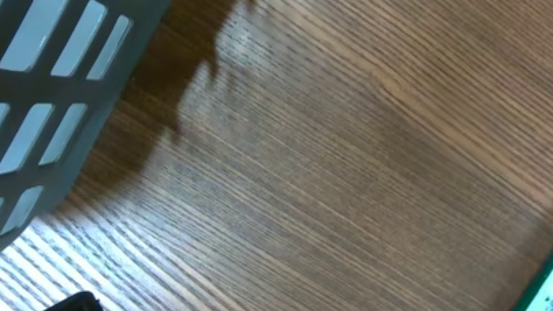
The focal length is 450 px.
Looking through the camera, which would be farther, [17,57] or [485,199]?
[485,199]

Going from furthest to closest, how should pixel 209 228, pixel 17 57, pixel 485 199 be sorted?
pixel 209 228
pixel 485 199
pixel 17 57

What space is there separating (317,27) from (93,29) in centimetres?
9.3

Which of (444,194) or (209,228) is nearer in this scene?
(444,194)

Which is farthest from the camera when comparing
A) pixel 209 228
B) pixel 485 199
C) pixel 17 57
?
pixel 209 228

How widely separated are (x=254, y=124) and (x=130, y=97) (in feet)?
0.202

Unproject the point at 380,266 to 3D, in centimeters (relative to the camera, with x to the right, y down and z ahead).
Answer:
(5.0, 5.3, 20.7)

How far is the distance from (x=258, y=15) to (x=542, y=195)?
0.158 metres

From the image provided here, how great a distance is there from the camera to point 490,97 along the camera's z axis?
0.637ft

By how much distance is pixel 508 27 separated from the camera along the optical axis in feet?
0.627

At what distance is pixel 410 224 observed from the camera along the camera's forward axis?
0.203m

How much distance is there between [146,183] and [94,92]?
4.9 cm

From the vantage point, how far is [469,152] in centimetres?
19.7

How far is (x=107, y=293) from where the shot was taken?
23.1 centimetres

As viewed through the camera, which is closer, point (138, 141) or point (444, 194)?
point (444, 194)

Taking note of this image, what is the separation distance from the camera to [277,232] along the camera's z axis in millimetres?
215

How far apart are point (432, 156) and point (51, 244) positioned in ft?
0.628

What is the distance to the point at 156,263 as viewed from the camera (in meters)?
0.226

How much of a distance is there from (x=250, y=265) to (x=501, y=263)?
0.394 feet

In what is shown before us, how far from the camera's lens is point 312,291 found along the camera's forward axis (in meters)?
0.213

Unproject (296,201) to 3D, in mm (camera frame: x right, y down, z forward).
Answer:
(10, 22, 212)

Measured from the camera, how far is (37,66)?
0.509 ft

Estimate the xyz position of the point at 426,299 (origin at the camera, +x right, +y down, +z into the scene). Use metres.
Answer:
(0.072, 0.069, 0.203)
